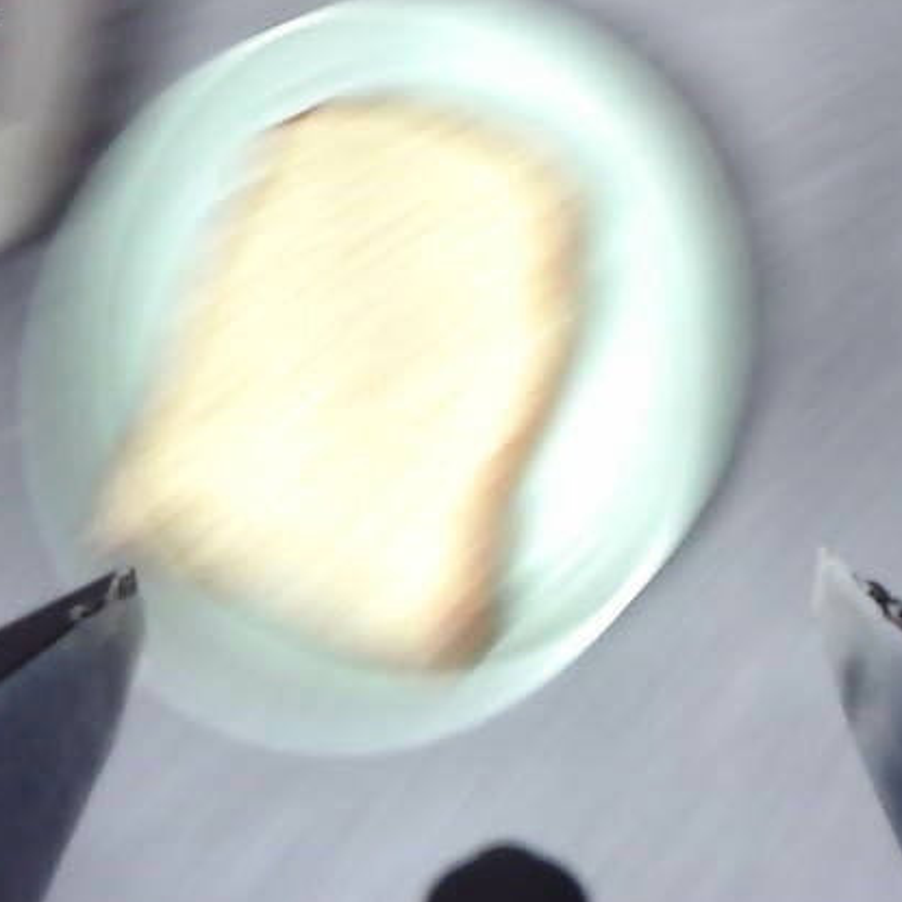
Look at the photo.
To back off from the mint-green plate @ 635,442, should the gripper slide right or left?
Left.
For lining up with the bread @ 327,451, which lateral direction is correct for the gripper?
Left.
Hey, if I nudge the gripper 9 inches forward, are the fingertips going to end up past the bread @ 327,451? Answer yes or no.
Yes.
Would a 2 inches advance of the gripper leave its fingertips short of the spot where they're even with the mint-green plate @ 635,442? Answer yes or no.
Yes.
